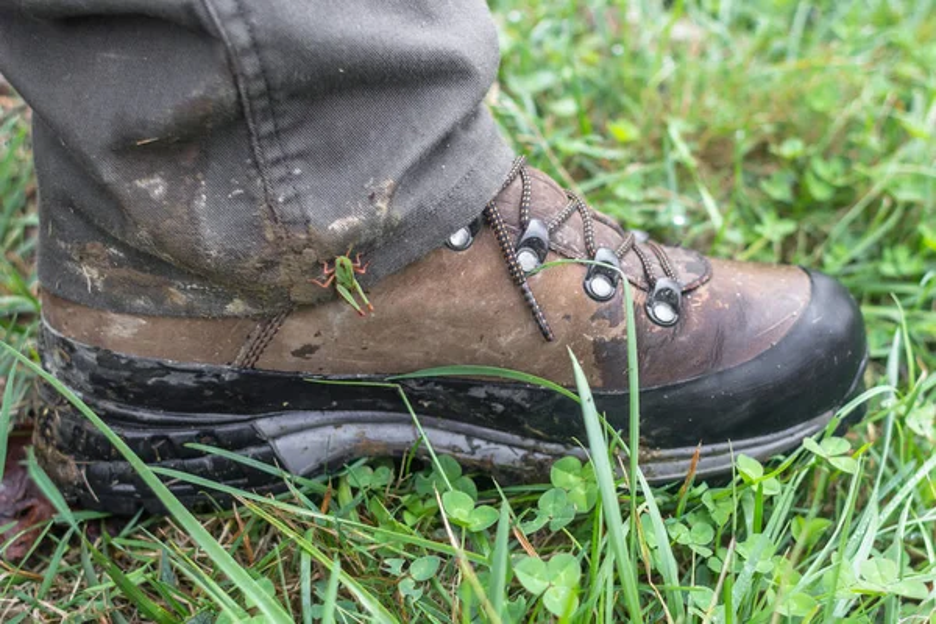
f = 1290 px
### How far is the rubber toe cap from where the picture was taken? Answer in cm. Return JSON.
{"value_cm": 47.6}

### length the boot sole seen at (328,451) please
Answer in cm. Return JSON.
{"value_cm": 30.4}

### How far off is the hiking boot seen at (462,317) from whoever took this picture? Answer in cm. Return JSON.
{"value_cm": 45.0}

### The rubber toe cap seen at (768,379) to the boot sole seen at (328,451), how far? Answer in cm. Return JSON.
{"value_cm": 16.5}

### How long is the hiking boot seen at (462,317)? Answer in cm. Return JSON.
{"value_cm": 29.7}

